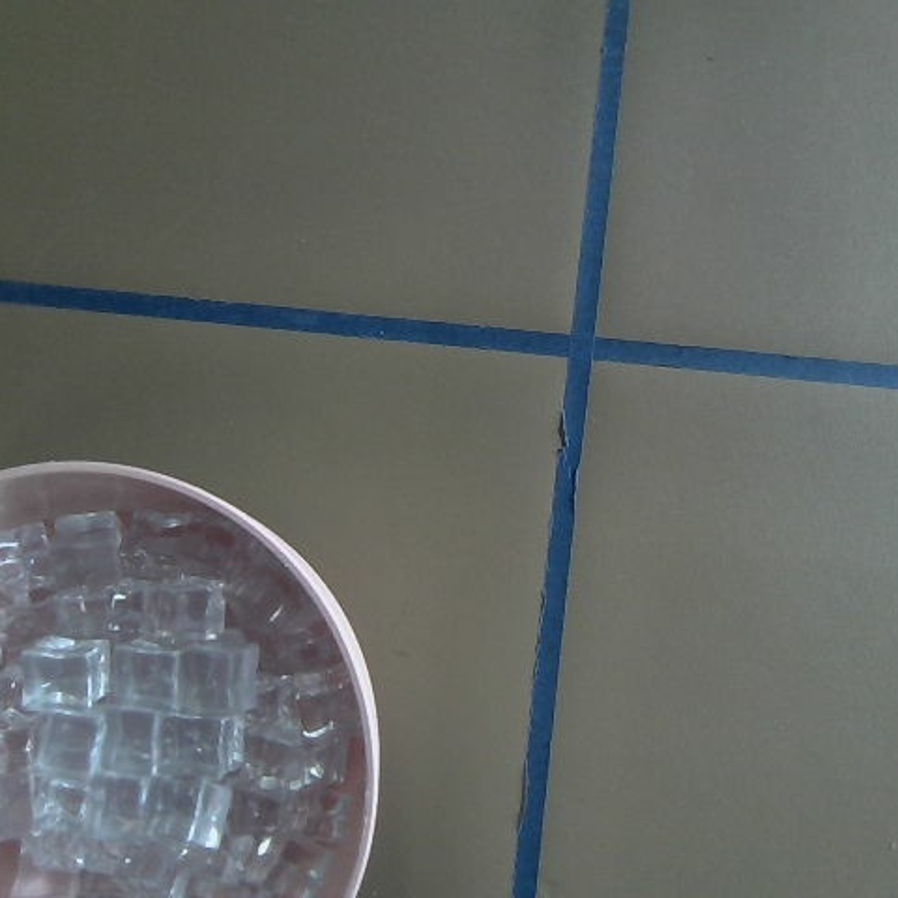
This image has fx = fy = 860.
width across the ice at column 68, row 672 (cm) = 3.0
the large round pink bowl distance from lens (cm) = 30.2
